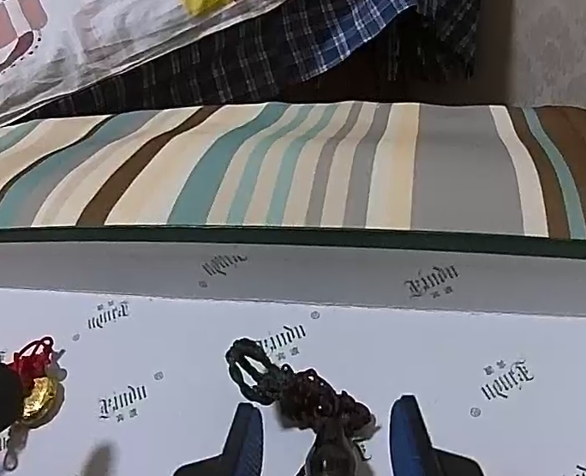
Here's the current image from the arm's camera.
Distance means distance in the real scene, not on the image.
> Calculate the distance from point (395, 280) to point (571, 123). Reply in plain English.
~7.6in
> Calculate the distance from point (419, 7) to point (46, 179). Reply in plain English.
~22.4in
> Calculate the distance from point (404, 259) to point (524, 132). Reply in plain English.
~5.9in
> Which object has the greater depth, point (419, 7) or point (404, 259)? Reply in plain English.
Farther: point (419, 7)
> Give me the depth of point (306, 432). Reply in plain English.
I'd say 6.0in.
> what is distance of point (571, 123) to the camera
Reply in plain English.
Roughly 11.2in from the viewpoint.
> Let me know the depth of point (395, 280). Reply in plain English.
Estimated at 6.9in.
